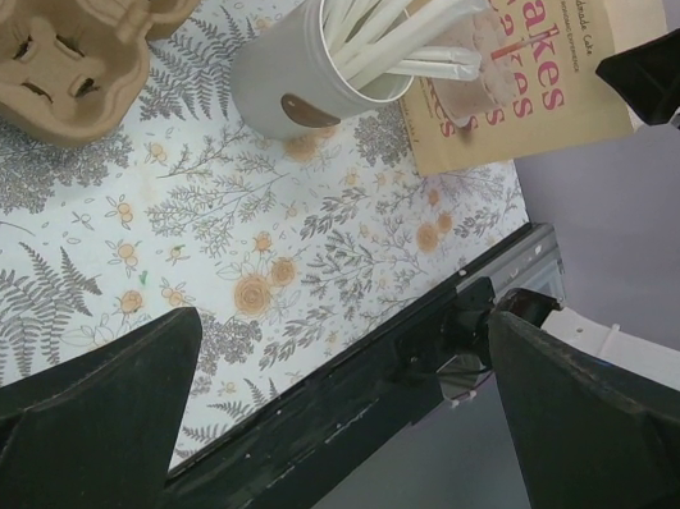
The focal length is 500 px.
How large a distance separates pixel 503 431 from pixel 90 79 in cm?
70.1

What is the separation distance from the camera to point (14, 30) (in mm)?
340

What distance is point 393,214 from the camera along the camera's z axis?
2.047 ft

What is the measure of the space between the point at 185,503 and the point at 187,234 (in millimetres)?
249

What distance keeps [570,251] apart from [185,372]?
0.815 m

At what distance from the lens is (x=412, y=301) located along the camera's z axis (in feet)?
2.106

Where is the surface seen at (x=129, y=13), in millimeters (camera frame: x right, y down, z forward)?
(-155, -178, 371)

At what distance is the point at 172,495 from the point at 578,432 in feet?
1.490

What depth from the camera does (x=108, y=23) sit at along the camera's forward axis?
0.361 meters

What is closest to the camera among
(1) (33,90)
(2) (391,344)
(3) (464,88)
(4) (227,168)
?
(1) (33,90)

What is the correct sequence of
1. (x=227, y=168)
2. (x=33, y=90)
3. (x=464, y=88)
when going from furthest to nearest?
1. (x=464, y=88)
2. (x=227, y=168)
3. (x=33, y=90)

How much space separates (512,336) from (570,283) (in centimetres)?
80.9

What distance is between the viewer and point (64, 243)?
40.6cm

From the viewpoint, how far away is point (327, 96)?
413 millimetres

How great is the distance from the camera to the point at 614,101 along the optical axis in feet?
1.444

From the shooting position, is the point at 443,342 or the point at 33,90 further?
the point at 443,342

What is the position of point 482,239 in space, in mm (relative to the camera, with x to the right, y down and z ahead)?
(207, -21, 728)

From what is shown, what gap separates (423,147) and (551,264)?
358mm

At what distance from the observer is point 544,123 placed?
0.497 meters

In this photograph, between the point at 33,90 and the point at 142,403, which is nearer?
the point at 142,403

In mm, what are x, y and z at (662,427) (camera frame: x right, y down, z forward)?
(44, 24, 66)

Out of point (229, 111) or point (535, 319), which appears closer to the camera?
point (229, 111)

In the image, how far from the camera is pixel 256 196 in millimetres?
511
